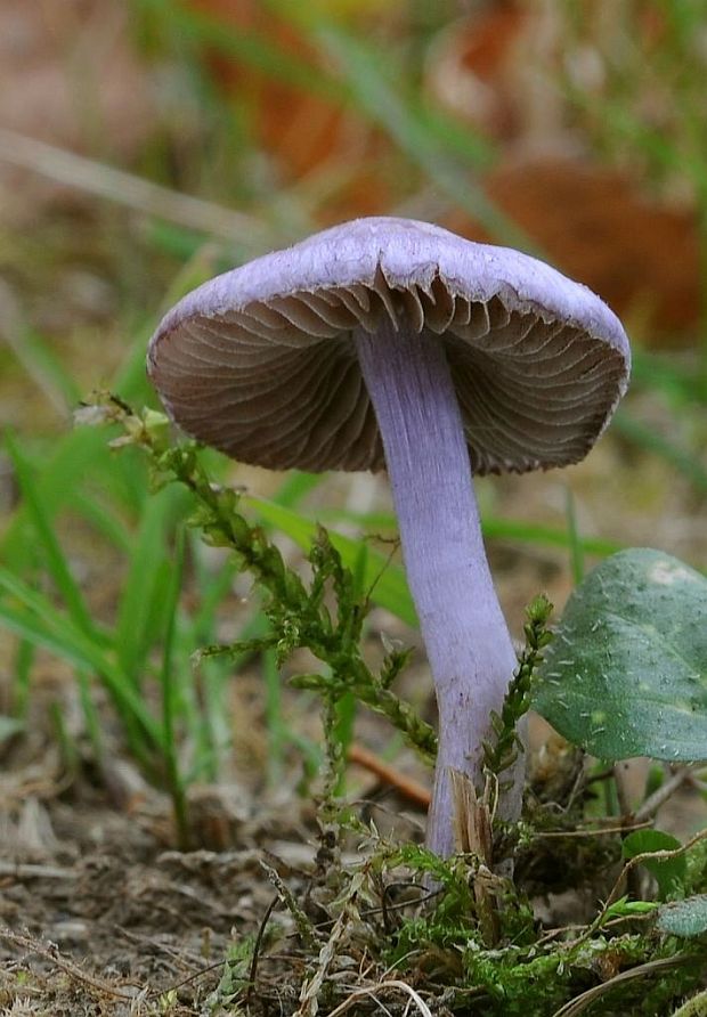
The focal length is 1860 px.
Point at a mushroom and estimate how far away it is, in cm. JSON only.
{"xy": [404, 409], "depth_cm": 10.5}
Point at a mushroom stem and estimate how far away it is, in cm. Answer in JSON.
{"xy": [443, 554], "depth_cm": 10.4}
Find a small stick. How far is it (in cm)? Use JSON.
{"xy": [390, 775], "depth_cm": 12.1}
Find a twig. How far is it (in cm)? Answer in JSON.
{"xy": [590, 832], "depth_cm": 10.1}
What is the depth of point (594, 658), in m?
0.101
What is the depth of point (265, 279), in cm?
9.3
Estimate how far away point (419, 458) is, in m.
0.105
